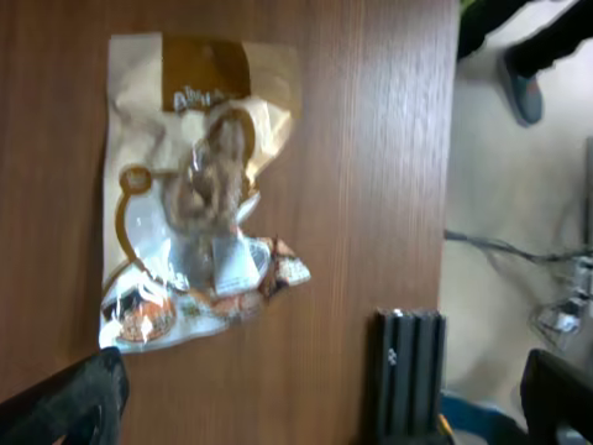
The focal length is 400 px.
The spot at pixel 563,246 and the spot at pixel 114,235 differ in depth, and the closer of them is the spot at pixel 114,235.
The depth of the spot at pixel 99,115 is 31.8 cm.
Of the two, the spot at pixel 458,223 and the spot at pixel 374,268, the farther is the spot at pixel 458,223.
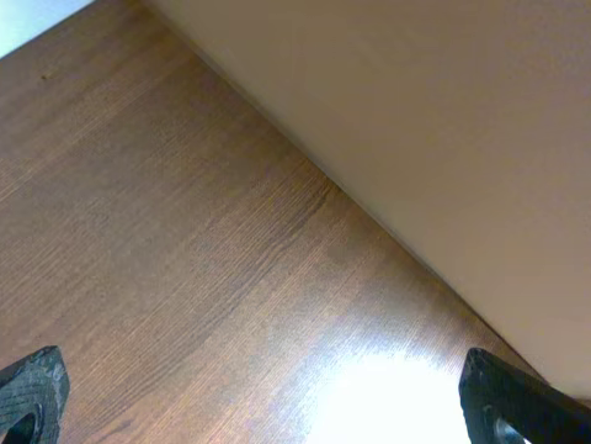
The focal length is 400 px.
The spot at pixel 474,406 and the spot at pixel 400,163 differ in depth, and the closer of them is the spot at pixel 474,406.
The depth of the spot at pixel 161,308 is 44.0 cm.
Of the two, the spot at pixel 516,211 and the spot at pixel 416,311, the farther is the spot at pixel 416,311.
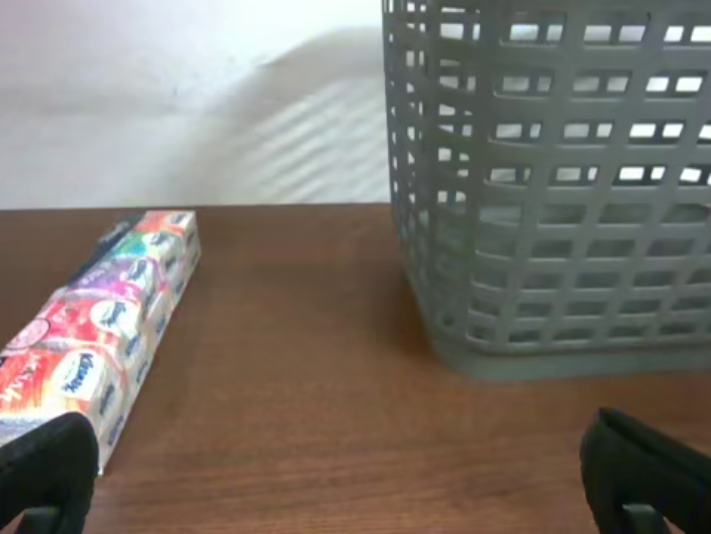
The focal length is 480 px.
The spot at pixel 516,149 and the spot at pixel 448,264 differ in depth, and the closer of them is the spot at pixel 516,149.
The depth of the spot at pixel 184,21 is 50.9 cm.
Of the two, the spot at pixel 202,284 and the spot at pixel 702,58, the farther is the spot at pixel 202,284.
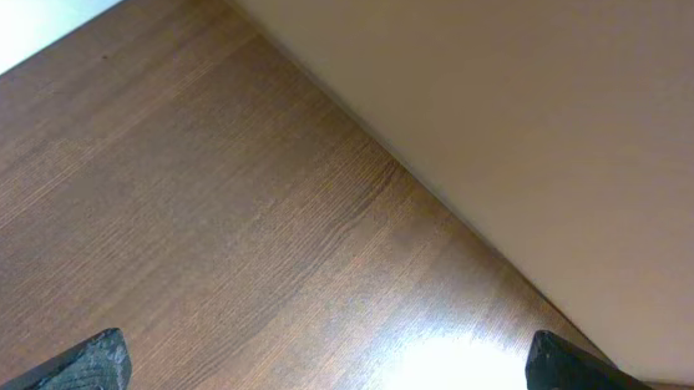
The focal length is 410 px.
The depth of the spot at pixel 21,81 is 45.7 cm.
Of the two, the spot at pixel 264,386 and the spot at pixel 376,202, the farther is the spot at pixel 376,202.
